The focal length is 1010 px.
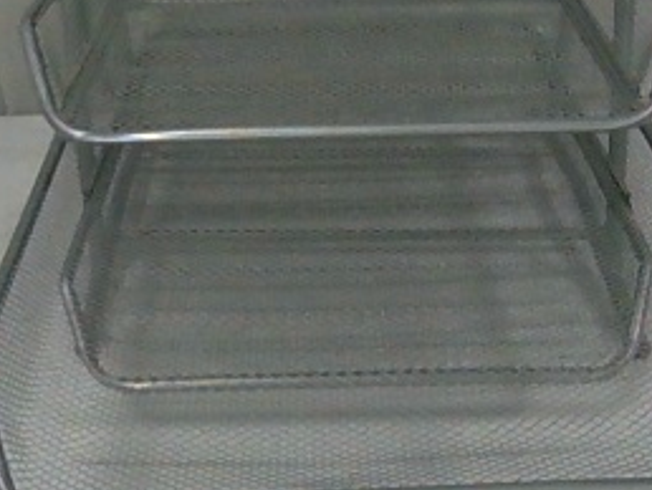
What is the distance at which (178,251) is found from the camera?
0.599 m

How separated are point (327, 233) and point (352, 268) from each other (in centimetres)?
3.9

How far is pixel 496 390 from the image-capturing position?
0.501 metres

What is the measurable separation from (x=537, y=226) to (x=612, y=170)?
0.142 meters

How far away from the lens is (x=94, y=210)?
0.510 metres

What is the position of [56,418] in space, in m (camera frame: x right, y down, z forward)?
(-0.092, 0.059, 0.344)

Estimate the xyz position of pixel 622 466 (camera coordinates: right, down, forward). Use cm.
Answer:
(9.3, 6.9, 32.5)

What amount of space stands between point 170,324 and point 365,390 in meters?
0.115

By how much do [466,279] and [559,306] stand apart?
0.054 metres

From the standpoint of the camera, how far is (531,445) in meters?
0.339

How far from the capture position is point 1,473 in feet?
1.034

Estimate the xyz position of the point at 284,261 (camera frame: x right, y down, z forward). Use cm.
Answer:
(-2.5, 0.9, 58.9)

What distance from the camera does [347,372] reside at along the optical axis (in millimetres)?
508

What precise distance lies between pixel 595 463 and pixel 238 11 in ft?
1.512

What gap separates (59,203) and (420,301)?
217mm

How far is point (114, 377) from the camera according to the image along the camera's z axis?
1.543 feet

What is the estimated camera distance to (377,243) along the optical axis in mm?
603

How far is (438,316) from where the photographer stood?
21.56 inches
